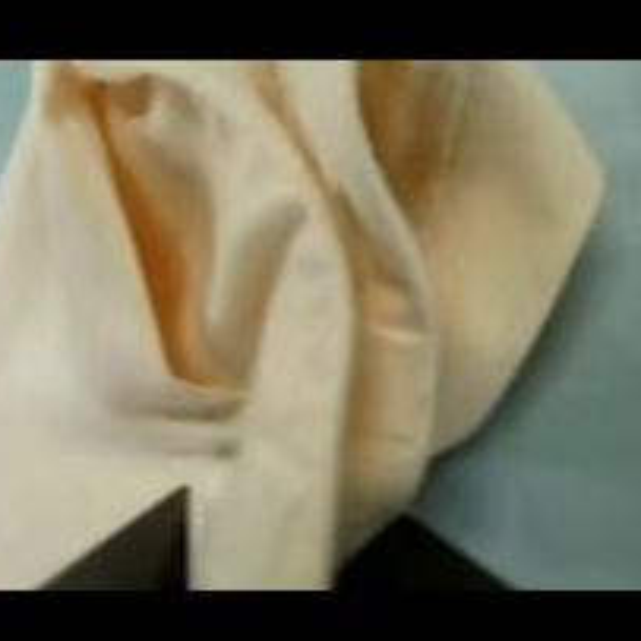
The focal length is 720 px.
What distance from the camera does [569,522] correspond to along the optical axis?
146 mm

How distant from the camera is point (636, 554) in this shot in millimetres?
140

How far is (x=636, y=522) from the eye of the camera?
0.138 m

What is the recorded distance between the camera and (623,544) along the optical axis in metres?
0.141

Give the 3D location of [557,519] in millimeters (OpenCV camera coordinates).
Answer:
(47, 40, 147)

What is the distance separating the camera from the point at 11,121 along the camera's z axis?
22.2 cm

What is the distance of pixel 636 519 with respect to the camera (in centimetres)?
13.8

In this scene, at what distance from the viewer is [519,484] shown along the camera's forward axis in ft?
0.493

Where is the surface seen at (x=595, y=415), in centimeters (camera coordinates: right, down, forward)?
(5.0, 1.8, 13.7)

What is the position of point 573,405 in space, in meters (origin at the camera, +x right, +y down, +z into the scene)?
(0.047, 0.016, 0.137)

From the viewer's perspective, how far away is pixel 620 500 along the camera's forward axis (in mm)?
139

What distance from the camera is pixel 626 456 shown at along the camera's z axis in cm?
13.6
